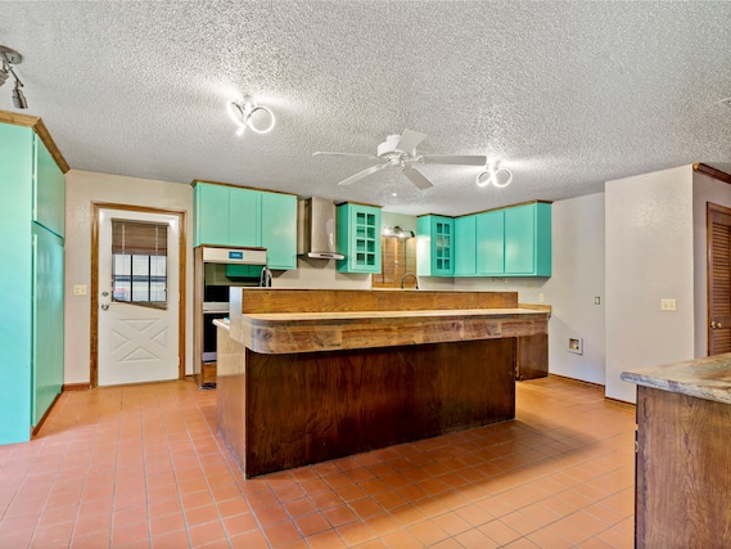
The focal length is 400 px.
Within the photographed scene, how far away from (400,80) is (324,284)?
3.74 meters

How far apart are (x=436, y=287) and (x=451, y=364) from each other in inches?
145

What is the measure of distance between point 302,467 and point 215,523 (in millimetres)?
709

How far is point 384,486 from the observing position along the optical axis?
2.35 metres

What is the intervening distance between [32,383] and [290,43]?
302 cm

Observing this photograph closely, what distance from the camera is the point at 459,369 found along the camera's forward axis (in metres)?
3.28

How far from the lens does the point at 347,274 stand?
5897 mm

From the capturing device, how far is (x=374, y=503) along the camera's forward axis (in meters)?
2.18

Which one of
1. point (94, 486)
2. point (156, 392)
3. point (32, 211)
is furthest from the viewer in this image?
point (156, 392)

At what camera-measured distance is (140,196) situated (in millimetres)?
4441

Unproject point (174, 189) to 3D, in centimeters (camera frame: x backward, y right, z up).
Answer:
(-461, -225, 100)

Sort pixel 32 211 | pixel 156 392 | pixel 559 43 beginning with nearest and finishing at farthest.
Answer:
pixel 559 43 < pixel 32 211 < pixel 156 392

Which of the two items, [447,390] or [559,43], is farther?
[447,390]

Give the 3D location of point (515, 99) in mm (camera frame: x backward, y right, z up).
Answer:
(-2496, 930, 1085)

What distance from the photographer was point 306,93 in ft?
7.91

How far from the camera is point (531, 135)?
121 inches

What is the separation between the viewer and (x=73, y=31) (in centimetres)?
183

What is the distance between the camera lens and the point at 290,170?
13.2 feet

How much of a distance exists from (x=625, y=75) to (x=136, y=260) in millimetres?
4675

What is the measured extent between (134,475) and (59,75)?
2394 mm

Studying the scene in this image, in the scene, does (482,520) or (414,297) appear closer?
(482,520)

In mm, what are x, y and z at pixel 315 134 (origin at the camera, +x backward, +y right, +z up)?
(-3064, -390, 1082)
